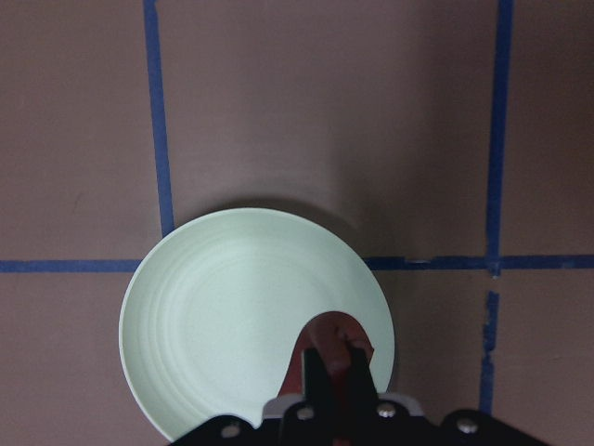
<question>Please tell me the depth of pixel [551, 26] as seen from the camera. Answer in inches. Round it. Reply in plain English.</question>
<answer>From the viewpoint of this photo, pixel [551, 26] is 11in away.</answer>
<question>distance from camera to pixel [229, 81] (inches)? Round it. Reply in plain English.</question>
<answer>The depth at pixel [229, 81] is 12in.</answer>
<question>Give me the range from the camera to pixel [77, 228]. Answer in inches. Round it. Reply in plain English.</question>
<answer>Pixel [77, 228] has a depth from the camera of 13in.</answer>
<question>Give me the range from the camera to pixel [173, 277]. Answer in inches. Round it. Reply in plain English.</question>
<answer>The camera sees pixel [173, 277] at a depth of 13in.</answer>
<question>Tell me how far into the scene pixel [541, 109] sits, measured from the camera. Answer in inches. Round it. Reply in plain English.</question>
<answer>From the look of it, pixel [541, 109] is 12in from the camera.</answer>
<question>How far does pixel [77, 228] sit from pixel [173, 277] (inches)? Round it. Reply in plain English.</question>
<answer>distance from pixel [173, 277] to pixel [77, 228] is roughly 3in</answer>
<question>How far back from the lens is pixel [109, 94] (inches)? Round it. Reply in plain English.</question>
<answer>From the viewpoint of this photo, pixel [109, 94] is 12in away.</answer>
<question>How far are pixel [551, 26] and pixel [229, 81] from each other (inches)? Round it. Reply in plain English.</question>
<answer>In the real scene, pixel [551, 26] and pixel [229, 81] are separated by 9in, point to point.</answer>
